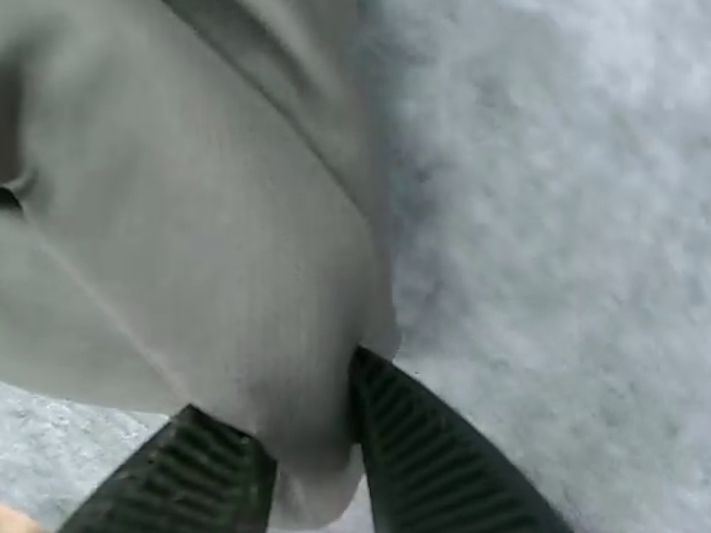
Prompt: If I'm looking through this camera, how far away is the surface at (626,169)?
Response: approximately 15.9 cm

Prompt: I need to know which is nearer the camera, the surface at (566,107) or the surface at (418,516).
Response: the surface at (418,516)

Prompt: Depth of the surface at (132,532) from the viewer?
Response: approximately 8.3 cm

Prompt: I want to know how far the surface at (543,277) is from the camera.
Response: approximately 17.8 cm

